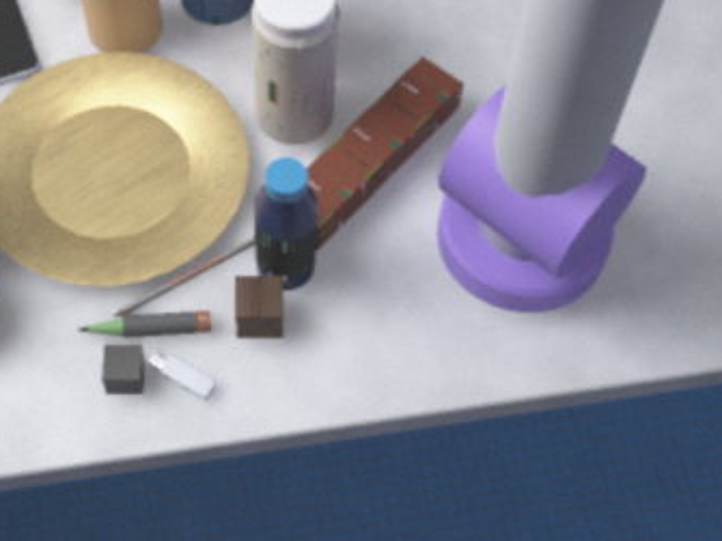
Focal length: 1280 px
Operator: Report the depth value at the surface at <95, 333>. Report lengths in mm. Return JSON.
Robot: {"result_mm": 963}
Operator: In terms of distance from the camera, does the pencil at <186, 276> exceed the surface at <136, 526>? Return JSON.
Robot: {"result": false}
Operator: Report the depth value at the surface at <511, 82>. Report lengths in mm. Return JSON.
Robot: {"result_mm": 837}
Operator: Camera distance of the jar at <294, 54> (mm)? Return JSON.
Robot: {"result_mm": 954}
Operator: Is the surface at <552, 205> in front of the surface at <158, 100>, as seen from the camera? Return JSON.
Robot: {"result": true}
